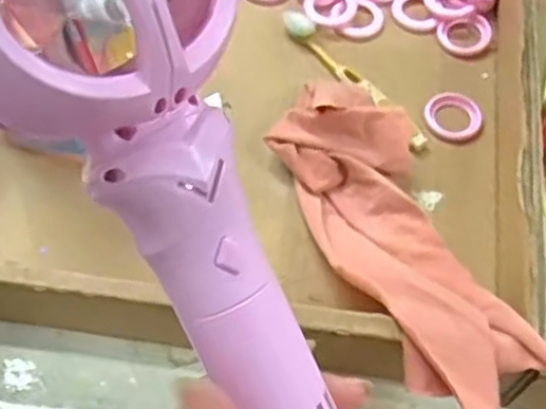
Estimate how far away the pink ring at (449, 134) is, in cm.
51.2
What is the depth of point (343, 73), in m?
0.516
